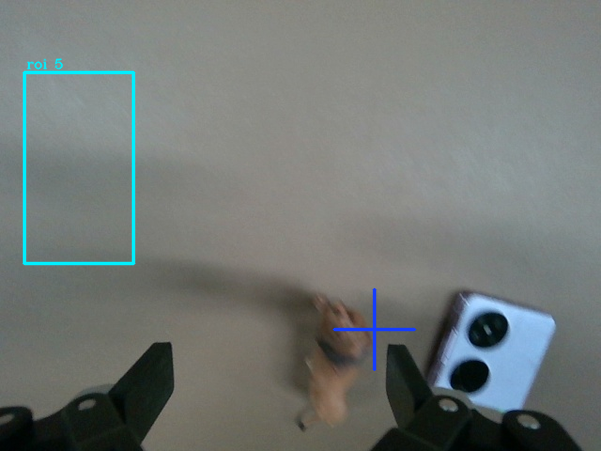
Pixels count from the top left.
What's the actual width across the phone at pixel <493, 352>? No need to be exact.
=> 80 mm
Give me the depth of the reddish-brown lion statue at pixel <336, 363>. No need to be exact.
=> 234 mm
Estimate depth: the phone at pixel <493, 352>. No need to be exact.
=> 275 mm
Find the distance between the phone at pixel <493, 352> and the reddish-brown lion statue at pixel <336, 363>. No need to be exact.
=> 131 mm
